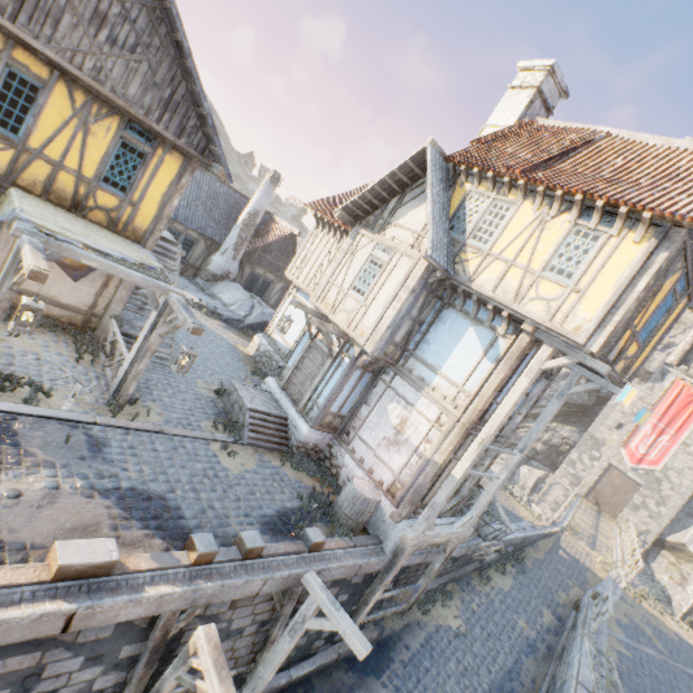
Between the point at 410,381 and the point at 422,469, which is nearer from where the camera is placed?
the point at 422,469

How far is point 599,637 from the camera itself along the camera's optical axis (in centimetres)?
1317

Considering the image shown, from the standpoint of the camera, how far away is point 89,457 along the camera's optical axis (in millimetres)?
8116

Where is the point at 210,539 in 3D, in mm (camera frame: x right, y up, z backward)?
(-2347, -3362, -7301)

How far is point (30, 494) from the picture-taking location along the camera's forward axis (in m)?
6.73

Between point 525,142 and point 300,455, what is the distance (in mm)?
11531

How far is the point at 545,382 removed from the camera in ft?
39.2

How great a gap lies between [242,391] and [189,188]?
1543cm

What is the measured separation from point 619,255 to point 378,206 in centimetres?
767

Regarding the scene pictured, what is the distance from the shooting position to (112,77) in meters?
9.82

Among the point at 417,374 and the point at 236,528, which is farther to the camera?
the point at 417,374

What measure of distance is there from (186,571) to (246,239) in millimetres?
20219

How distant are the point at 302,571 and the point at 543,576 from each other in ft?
48.4

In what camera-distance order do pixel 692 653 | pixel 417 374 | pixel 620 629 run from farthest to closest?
1. pixel 692 653
2. pixel 620 629
3. pixel 417 374

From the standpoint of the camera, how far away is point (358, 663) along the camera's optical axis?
35.4 feet

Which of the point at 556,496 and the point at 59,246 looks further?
the point at 556,496

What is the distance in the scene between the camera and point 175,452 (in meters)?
9.71

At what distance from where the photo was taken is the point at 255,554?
785 cm

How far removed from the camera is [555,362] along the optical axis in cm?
937

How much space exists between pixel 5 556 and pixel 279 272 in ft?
74.2

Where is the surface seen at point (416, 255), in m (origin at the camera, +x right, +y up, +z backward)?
(1.98, 2.54, -11.70)

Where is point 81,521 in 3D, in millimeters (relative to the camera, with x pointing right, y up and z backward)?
(-4173, -2775, -6769)

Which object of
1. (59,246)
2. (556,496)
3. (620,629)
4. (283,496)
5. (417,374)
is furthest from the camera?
(556,496)
